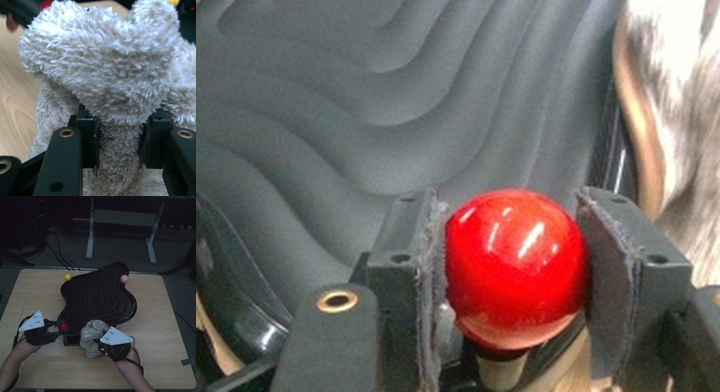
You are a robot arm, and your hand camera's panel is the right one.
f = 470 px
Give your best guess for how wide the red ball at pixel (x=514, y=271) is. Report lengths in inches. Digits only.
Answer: 1.1
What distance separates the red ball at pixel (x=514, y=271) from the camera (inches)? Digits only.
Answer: 3.5
